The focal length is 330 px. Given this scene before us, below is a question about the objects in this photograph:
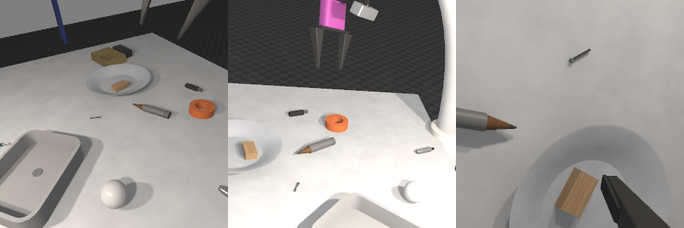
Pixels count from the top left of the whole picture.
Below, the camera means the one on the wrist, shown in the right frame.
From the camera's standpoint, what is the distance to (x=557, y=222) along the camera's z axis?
0.36 m

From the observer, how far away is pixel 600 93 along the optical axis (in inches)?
14.95

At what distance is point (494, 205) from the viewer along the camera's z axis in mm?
330

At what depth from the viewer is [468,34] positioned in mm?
302

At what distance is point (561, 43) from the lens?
35.0 centimetres

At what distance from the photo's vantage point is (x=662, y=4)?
0.41 m
